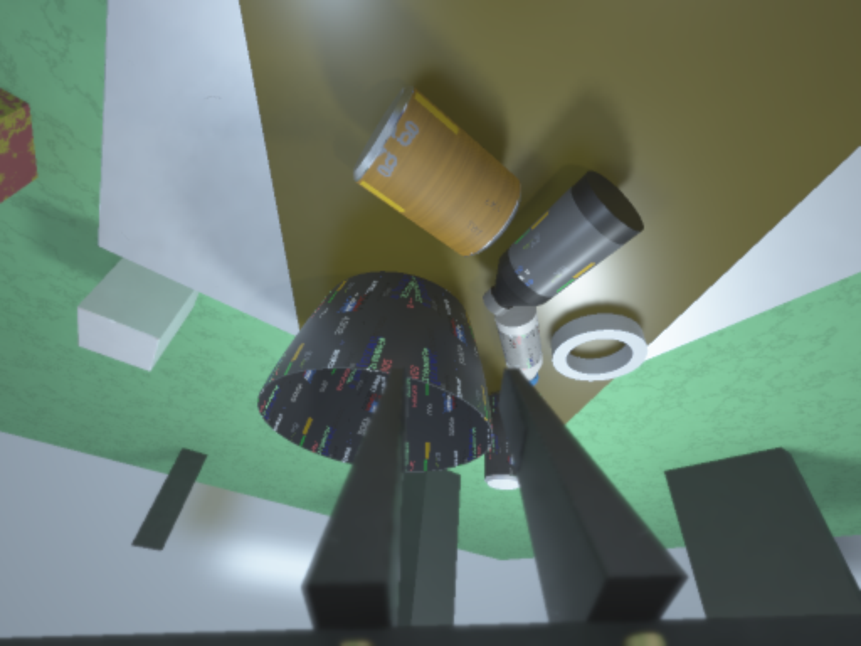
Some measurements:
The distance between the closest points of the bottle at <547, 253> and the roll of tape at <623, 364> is 0.090m.
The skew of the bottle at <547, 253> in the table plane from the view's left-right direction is 59 degrees.
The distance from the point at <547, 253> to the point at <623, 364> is 0.244m.
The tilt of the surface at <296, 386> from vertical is 10 degrees.
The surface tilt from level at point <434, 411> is 78 degrees.
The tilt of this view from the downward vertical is 51 degrees.
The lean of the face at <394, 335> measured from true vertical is 9 degrees.
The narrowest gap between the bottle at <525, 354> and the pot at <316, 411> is 0.028m.
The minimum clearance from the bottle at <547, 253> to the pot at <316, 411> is 0.035m.
